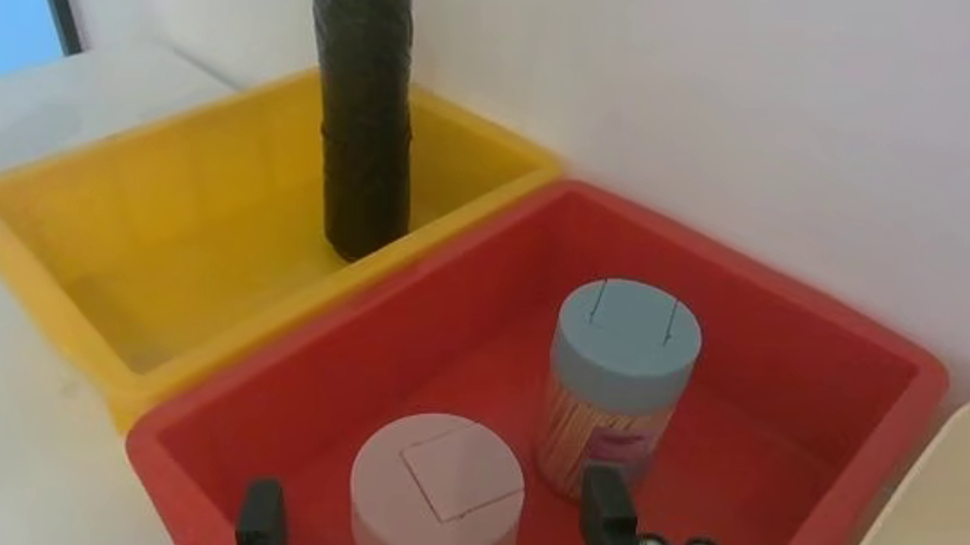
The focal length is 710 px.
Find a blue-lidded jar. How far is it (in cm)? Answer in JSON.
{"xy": [622, 380], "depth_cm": 23.2}
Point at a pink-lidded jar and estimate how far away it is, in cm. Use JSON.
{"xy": [437, 495], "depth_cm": 19.5}
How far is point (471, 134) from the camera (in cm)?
37.5
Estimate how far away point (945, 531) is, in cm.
27.0
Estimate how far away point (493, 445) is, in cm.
20.7
